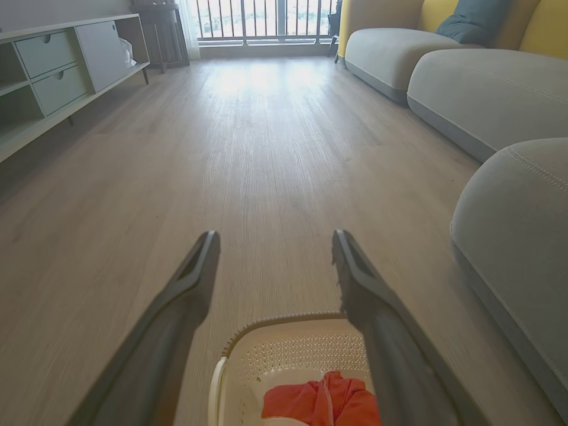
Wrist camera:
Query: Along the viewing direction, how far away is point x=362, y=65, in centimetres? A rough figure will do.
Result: 205 centimetres
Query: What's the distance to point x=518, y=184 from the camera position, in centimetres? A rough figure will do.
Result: 49 centimetres
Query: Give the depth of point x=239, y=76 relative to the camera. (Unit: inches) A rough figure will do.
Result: 95 inches
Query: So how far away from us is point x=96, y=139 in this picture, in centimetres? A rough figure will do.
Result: 141 centimetres
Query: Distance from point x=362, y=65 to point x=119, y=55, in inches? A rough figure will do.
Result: 63 inches
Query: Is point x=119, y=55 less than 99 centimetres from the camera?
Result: no
